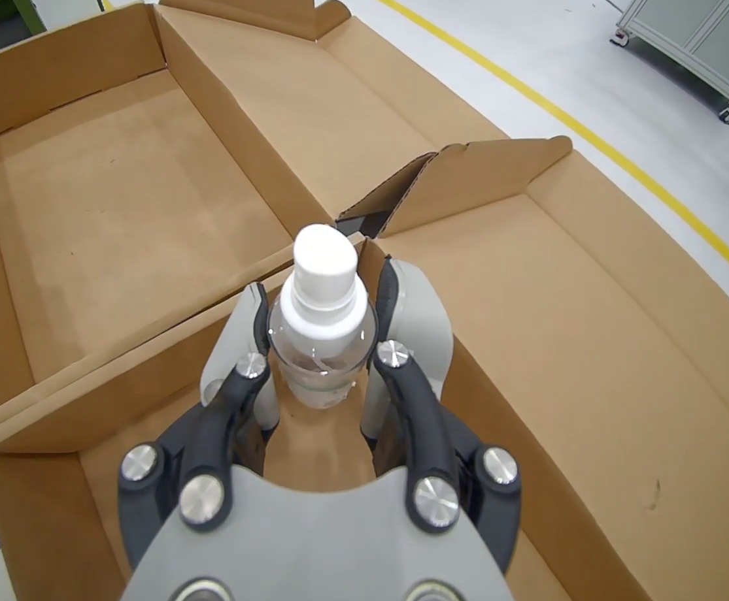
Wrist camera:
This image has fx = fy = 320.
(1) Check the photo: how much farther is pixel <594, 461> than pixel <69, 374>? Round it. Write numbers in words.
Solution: three centimetres
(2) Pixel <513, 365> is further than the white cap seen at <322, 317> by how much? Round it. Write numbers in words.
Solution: eight centimetres
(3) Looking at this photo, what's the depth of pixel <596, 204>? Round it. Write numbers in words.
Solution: twenty-nine centimetres
